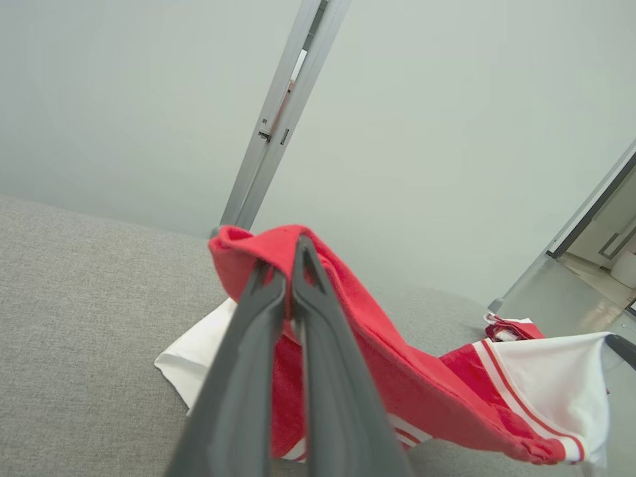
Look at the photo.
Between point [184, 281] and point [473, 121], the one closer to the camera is point [184, 281].
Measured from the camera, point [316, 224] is 82 cm away.
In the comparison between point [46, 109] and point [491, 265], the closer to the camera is point [46, 109].
